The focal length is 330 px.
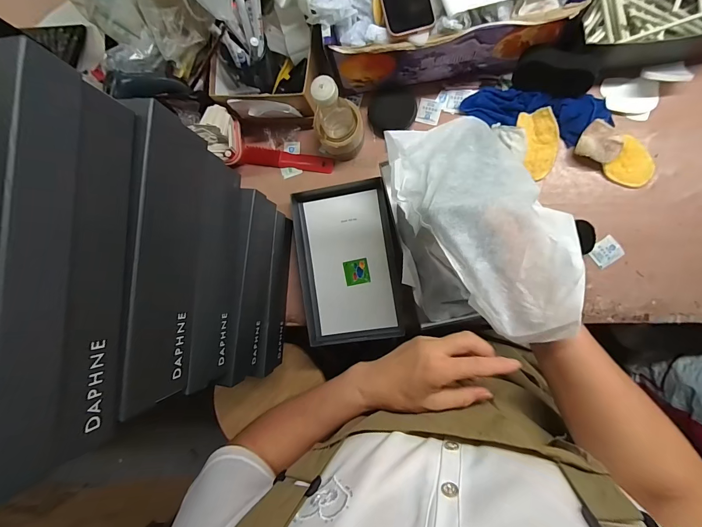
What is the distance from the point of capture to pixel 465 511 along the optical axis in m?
0.221

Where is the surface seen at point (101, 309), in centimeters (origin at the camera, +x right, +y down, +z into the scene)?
(-20.9, 3.9, 27.5)

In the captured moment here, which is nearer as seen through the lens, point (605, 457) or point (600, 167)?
point (605, 457)

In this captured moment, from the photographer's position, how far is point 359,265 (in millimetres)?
654

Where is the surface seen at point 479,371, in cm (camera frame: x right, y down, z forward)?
(11.8, 9.9, 30.2)

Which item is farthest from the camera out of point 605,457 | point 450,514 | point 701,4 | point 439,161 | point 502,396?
point 701,4

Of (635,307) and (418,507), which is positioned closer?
(418,507)

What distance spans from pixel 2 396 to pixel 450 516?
0.980ft

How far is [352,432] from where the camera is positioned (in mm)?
305

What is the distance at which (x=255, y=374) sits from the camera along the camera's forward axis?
0.564 m

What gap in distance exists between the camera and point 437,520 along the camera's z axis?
0.714 ft

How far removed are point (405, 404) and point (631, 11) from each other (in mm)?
692

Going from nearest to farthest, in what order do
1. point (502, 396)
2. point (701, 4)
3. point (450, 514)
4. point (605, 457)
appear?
point (450, 514) → point (605, 457) → point (502, 396) → point (701, 4)

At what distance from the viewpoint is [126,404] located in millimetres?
298

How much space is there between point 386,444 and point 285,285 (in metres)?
0.433

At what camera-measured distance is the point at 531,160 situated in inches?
23.79

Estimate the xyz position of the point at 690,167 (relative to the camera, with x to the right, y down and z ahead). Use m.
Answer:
(0.597, -0.169, 0.576)

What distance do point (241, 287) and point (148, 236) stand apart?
193 mm

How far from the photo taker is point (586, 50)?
0.540 m

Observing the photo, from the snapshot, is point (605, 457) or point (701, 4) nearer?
point (605, 457)

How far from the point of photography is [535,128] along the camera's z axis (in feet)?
1.948

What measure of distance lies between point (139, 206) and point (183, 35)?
45.8 centimetres

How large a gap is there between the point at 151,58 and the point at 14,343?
2.063 ft
